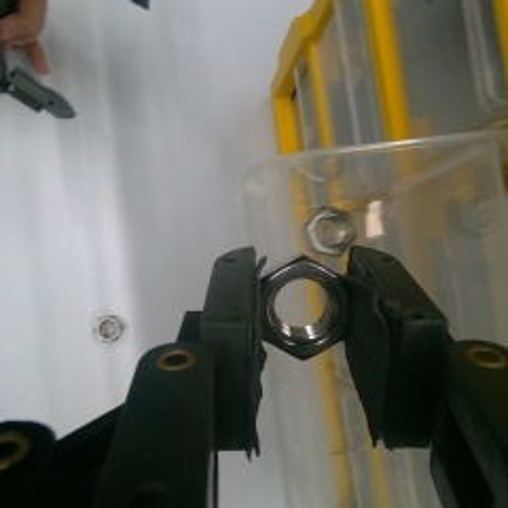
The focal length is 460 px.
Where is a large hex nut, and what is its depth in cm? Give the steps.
Pixel: (307, 339)
Edge pixels: (304, 257), (304, 358)
Size in the image = 358 - 257 = 101 px
Physical size ≈ 2.3 cm
Distance = focal length × physical size / size in the image = 460 × 2.3 / 101 = 10.5 cm
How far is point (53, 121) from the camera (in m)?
0.40
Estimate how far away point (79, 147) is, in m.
0.41
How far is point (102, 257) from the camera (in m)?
0.40
